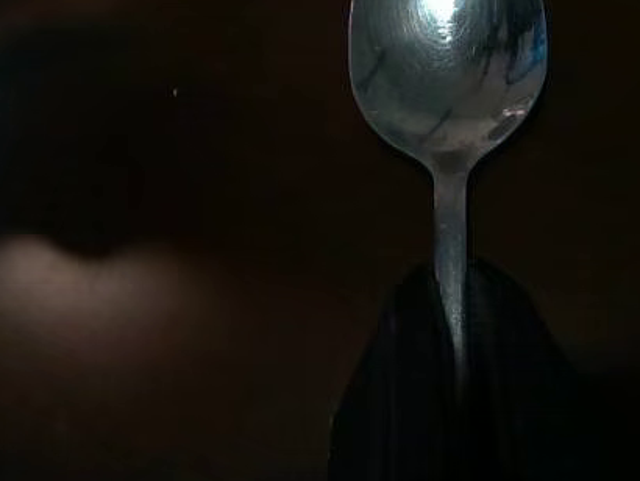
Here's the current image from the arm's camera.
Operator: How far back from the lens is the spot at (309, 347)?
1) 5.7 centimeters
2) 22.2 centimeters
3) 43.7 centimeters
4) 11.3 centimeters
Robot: 4) 11.3 centimeters
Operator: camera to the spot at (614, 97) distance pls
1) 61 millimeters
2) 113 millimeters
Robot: 2) 113 millimeters
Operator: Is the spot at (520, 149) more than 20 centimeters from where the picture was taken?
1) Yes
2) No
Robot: 2) No
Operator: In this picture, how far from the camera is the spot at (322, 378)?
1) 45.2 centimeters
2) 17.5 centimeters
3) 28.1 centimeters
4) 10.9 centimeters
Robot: 4) 10.9 centimeters
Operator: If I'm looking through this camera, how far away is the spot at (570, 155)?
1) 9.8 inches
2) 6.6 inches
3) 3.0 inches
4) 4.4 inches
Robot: 4) 4.4 inches
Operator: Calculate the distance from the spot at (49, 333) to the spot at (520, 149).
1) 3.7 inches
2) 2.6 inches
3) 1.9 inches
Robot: 1) 3.7 inches
